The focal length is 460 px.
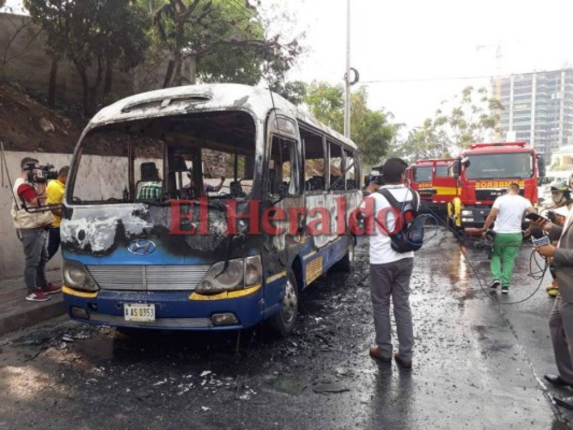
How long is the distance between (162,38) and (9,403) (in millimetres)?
10295

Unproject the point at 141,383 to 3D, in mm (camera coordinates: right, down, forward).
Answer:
(-1205, 1406, 3809)

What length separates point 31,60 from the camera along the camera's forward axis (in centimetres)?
1132

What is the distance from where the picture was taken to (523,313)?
5.84 metres

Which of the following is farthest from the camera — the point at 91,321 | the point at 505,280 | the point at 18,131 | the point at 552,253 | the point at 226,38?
the point at 226,38

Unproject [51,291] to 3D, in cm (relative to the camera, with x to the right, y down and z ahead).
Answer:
(-328, 106, 638)

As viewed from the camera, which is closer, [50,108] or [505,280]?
[505,280]

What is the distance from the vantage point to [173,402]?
3.47 m

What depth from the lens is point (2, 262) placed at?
712 cm

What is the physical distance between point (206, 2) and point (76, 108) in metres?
6.89

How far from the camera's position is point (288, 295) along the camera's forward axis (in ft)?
15.9

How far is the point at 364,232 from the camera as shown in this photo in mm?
4418

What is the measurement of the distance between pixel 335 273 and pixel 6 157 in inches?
228

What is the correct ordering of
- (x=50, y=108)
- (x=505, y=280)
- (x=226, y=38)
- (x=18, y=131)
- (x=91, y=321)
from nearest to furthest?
(x=91, y=321) < (x=505, y=280) < (x=18, y=131) < (x=50, y=108) < (x=226, y=38)

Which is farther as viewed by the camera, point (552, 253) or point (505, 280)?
point (505, 280)

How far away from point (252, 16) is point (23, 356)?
42.2 ft

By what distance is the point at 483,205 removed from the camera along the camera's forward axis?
39.9 feet

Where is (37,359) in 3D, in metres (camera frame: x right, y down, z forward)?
(-2.41, 1.39, 4.43)

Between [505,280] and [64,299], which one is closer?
[64,299]

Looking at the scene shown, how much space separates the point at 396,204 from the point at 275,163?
124 cm

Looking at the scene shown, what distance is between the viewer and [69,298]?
4.25 m

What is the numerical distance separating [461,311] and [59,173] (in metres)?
5.85

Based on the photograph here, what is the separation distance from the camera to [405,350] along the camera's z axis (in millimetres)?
4125
